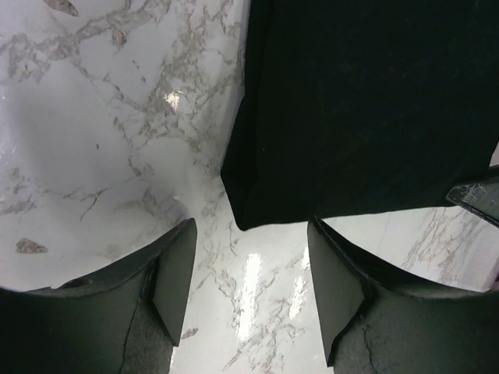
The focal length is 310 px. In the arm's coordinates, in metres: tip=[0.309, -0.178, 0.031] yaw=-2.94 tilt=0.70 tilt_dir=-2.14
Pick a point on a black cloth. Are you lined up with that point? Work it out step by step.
Black cloth: at (368, 112)
Going straight down, the gripper lands at: (233, 211)
Error right in the picture: about 0.088 m
Error up in the picture: about 0.046 m
Picture right, in the arm's axes = (cos(yaw), sin(yaw)) = (cos(-2.94), sin(-2.94)) = (-0.980, -0.200)
Picture up, in the arm's axes = (-sin(yaw), cos(yaw)) = (0.200, -0.980)
Move = error right * picture right + error up * picture up = 0.088 * (-0.980, -0.200) + 0.046 * (0.200, -0.980) = (-0.077, -0.063) m
New position = tip + move = (0.309, -0.178) + (-0.077, -0.063) = (0.232, -0.241) m
Length of the move = sqrt((-0.077)^2 + (-0.063)^2) = 0.099 m
Lined up (within 0.02 m)? 0.099 >= 0.02, so no
